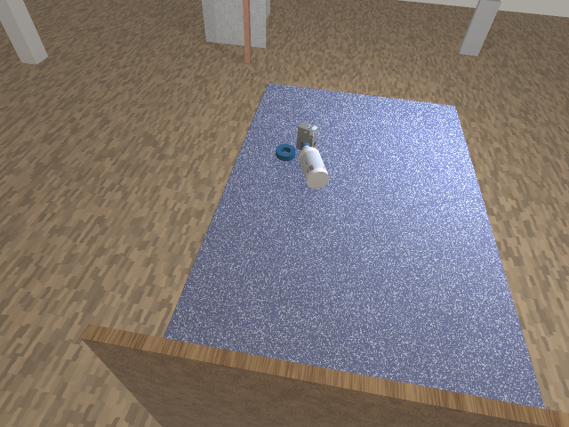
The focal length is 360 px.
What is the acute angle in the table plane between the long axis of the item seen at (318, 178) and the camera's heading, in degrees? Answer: 14
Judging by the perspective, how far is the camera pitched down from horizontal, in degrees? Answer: 48
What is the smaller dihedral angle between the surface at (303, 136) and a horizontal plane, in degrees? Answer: 90
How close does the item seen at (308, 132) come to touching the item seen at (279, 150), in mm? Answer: 17
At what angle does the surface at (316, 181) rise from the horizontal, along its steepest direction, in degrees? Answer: 90
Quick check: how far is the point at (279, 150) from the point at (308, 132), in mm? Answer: 109
